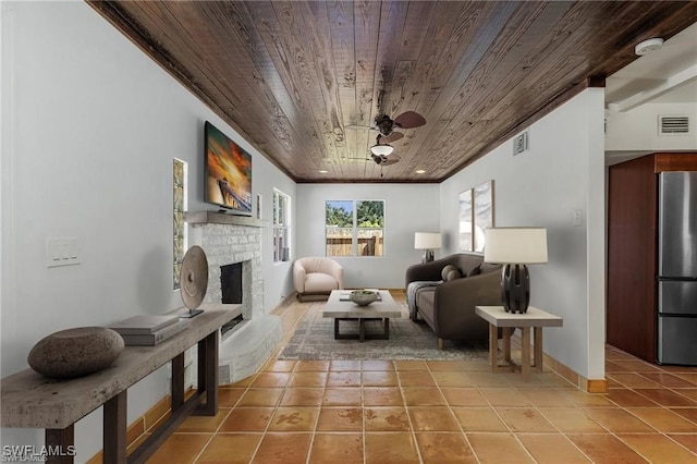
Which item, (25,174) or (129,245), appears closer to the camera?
(25,174)

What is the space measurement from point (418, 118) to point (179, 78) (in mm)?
1816

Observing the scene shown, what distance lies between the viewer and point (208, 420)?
8.05 ft

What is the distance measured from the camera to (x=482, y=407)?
8.60ft

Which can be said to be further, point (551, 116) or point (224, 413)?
point (551, 116)

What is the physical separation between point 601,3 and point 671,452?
2476 mm

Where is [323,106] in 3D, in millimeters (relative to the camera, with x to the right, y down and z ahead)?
(-222, -1142, 3346)

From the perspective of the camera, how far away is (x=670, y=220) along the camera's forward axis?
132 inches

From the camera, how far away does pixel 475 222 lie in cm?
564

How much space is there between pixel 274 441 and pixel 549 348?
2652mm

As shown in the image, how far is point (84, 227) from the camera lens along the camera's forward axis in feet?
5.82

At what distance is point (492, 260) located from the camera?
319 centimetres

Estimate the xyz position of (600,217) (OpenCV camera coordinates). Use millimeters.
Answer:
(1941, -113, 2838)

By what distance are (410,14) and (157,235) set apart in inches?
80.2

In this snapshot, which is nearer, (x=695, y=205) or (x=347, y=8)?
(x=347, y=8)

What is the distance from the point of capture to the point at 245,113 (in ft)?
11.8

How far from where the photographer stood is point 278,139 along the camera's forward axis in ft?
15.0

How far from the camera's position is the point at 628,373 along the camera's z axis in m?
3.25

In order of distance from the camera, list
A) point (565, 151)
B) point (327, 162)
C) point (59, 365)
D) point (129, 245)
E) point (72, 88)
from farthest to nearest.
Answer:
point (327, 162) → point (565, 151) → point (129, 245) → point (72, 88) → point (59, 365)

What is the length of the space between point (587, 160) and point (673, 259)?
57.9 inches

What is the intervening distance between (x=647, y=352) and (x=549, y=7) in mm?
3332

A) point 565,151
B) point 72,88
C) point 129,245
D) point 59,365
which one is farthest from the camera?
point 565,151

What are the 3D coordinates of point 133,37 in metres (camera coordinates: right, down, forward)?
(-1.25, -1.13, 2.14)
